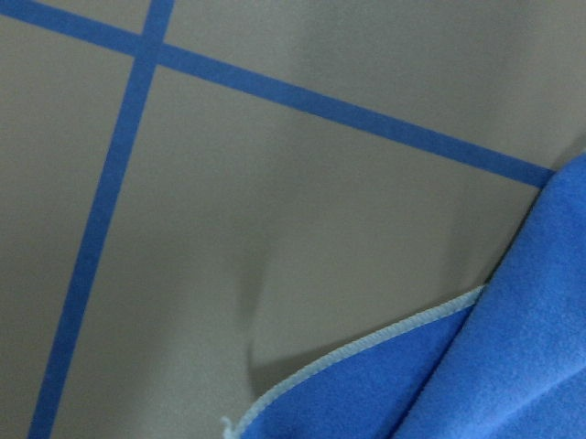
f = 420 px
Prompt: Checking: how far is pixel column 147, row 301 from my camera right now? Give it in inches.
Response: I'd say 7.7 inches.

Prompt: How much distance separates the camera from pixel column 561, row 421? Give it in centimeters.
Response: Estimated at 21.0 centimeters.

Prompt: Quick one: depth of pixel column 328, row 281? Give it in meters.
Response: Pixel column 328, row 281 sits about 0.200 meters away.

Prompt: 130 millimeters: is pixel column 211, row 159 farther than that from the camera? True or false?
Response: true

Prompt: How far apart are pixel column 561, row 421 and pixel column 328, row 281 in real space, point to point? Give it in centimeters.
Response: roughly 13.8 centimeters

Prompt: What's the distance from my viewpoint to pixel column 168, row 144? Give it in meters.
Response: The camera is 0.192 meters from pixel column 168, row 144.

